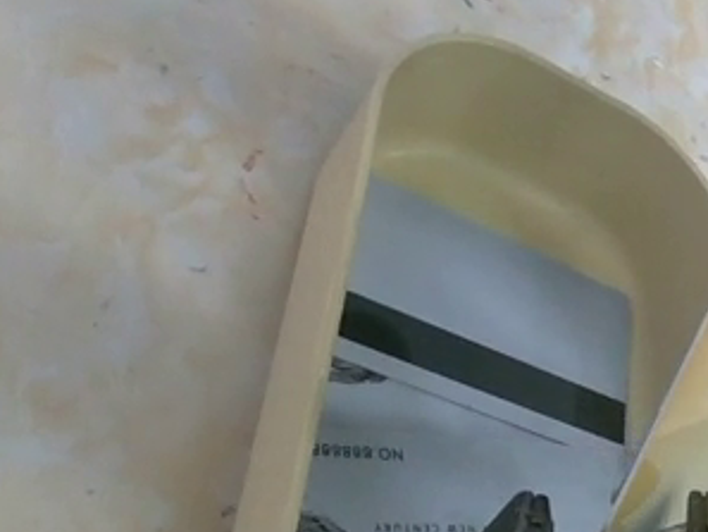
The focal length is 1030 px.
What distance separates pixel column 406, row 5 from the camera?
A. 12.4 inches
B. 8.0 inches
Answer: A. 12.4 inches
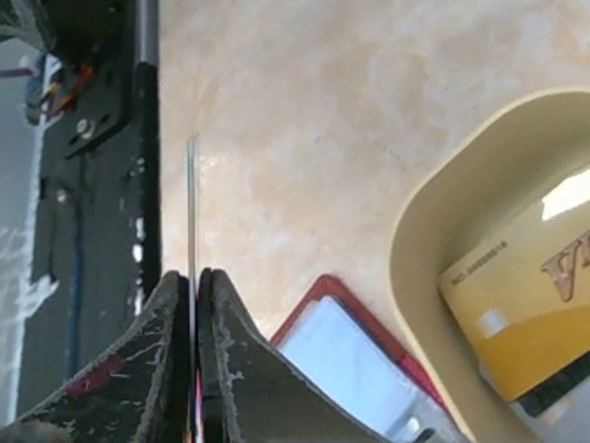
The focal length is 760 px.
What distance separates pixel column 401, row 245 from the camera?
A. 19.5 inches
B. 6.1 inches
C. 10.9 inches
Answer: C. 10.9 inches
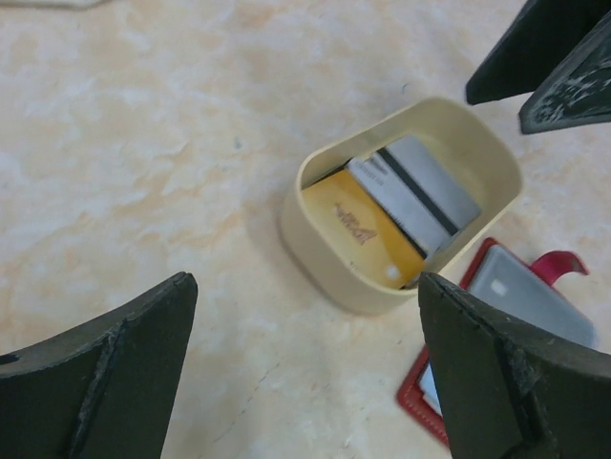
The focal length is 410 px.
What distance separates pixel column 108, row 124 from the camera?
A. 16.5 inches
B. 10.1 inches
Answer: B. 10.1 inches
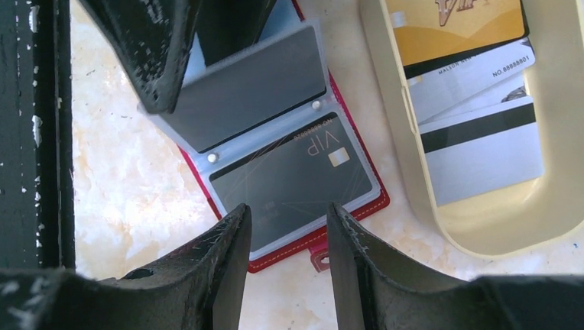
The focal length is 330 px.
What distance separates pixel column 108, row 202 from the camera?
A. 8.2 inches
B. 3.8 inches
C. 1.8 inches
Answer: A. 8.2 inches
